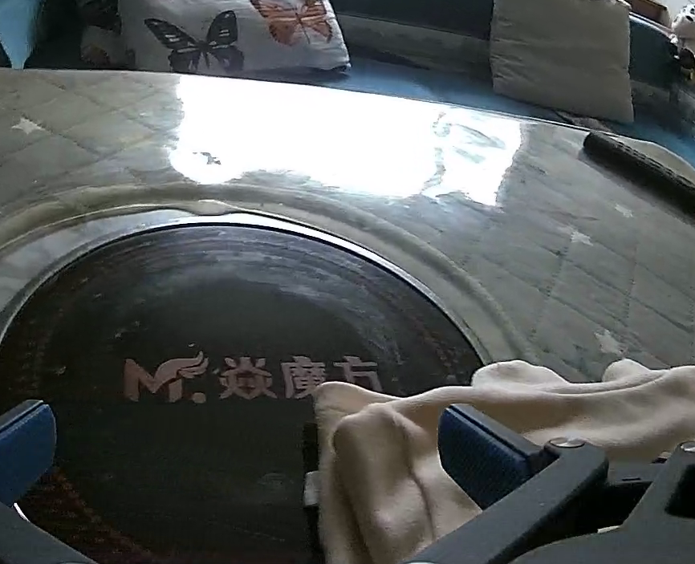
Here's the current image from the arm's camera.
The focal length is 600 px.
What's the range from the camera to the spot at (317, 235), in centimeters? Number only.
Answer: 35.1
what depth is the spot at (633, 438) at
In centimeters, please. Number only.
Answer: 24.1
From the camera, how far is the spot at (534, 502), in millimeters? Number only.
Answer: 82
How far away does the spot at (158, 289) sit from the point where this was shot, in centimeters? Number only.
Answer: 28.4
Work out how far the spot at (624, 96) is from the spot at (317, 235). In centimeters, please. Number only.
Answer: 199.6
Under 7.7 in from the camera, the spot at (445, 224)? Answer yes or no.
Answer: No.
